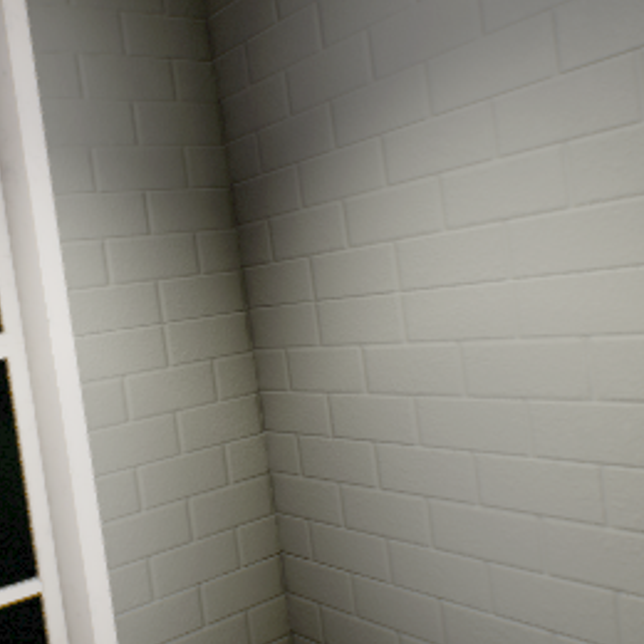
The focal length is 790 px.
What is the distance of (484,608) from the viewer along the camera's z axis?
2527 mm

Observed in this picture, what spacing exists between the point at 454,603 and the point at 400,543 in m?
0.25

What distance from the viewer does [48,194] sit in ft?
8.54

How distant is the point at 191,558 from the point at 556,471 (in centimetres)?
139

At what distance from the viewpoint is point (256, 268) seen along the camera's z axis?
311 cm

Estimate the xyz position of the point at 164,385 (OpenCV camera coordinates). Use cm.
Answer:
(-61, 24, 291)

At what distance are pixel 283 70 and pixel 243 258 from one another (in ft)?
2.41

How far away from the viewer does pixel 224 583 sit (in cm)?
304

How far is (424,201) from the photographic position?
2.49m

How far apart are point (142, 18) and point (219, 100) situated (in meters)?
0.43

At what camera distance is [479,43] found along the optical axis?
2288 mm

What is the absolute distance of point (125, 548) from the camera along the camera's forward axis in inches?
109

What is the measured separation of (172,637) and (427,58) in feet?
7.12

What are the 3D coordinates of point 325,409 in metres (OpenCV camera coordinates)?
(-0.01, 0.32, 2.93)

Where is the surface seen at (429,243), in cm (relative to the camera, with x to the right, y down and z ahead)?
(30, -23, 250)

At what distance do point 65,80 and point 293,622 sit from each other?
2283 millimetres

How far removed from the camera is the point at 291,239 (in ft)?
9.66

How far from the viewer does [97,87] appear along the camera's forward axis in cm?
278
